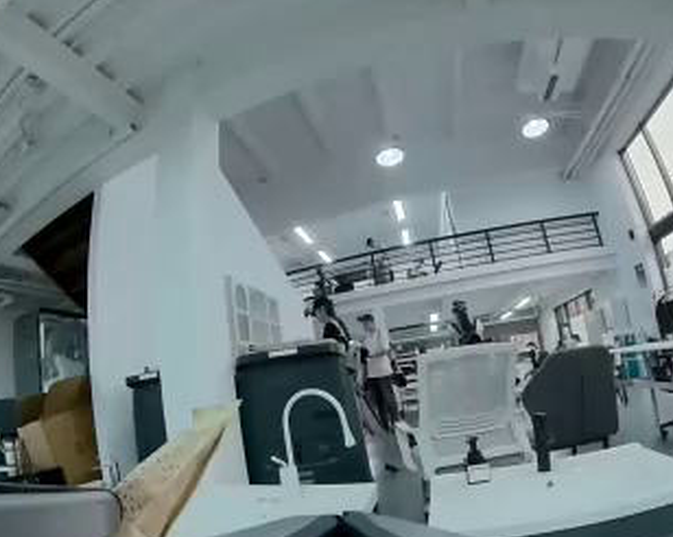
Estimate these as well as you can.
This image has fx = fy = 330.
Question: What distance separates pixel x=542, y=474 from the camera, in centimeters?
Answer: 69.8 centimeters.

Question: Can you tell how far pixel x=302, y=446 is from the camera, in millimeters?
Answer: 1264 millimeters.

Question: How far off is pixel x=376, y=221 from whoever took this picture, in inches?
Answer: 276.3 inches.

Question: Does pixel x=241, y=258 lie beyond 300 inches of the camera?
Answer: No.

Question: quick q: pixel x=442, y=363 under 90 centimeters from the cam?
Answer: No.

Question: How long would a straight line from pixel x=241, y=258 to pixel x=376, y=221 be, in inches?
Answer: 164.3 inches.

